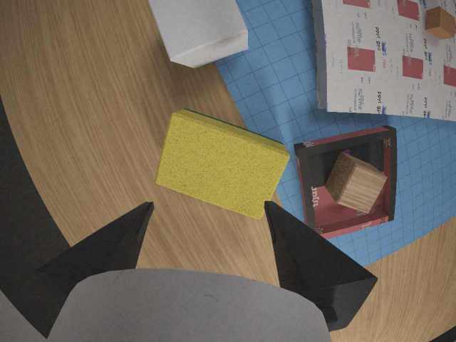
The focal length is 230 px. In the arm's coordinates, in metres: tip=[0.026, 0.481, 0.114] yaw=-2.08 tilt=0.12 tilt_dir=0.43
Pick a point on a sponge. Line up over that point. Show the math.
Sponge: at (220, 162)
Where the gripper would land: (219, 171)
Offset right in the image: about 0.001 m
Offset up in the image: about 0.006 m
Image right, in the arm's axes = (cos(yaw), sin(yaw)) = (cos(-2.08), sin(-2.08)) = (-0.487, -0.873)
Image up, in the arm's axes = (-sin(yaw), cos(yaw)) = (0.873, -0.487)
Move = offset right * image right + offset up * image up = 0.001 * (-0.487, -0.873) + 0.006 * (0.873, -0.487) = (0.005, -0.004) m
Target = tip + move = (0.026, 0.481) + (0.005, -0.004) = (0.031, 0.477) m
Length of the move = sqrt(0.005^2 + (-0.004)^2) = 0.006 m
Lined up before the move (within 0.02 m)? 0.006 < 0.02, so yes
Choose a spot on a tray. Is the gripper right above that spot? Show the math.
Tray: at (322, 168)
Where the gripper would land: (219, 171)
Offset right in the image: about 0.088 m
Offset up in the image: about -0.007 m
Image right, in the arm's axes = (cos(yaw), sin(yaw)) = (cos(-2.08), sin(-2.08)) = (-0.487, -0.873)
Image up, in the arm's axes = (-sin(yaw), cos(yaw)) = (0.873, -0.487)
Move = offset right * image right + offset up * image up = 0.088 * (-0.487, -0.873) + (-0.007) * (0.873, -0.487) = (-0.049, -0.073) m
Target = tip + move = (0.026, 0.481) + (-0.049, -0.073) = (-0.023, 0.408) m
Length of the move = sqrt((-0.049)^2 + (-0.073)^2) = 0.088 m
Lined up (within 0.02 m)? 0.088 >= 0.02, so no
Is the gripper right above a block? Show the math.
Block: at (199, 29)
Where the gripper would land: (219, 171)
Offset right in the image: about -0.005 m
Offset up in the image: about 0.093 m
Image right, in the arm's axes = (cos(yaw), sin(yaw)) = (cos(-2.08), sin(-2.08)) = (-0.487, -0.873)
Image up, in the arm's axes = (-sin(yaw), cos(yaw)) = (0.873, -0.487)
Move = offset right * image right + offset up * image up = -0.005 * (-0.487, -0.873) + 0.093 * (0.873, -0.487) = (0.084, -0.041) m
Target = tip + move = (0.026, 0.481) + (0.084, -0.041) = (0.110, 0.440) m
Length of the move = sqrt(0.084^2 + (-0.041)^2) = 0.093 m
Lined up (within 0.02 m)? 0.093 >= 0.02, so no
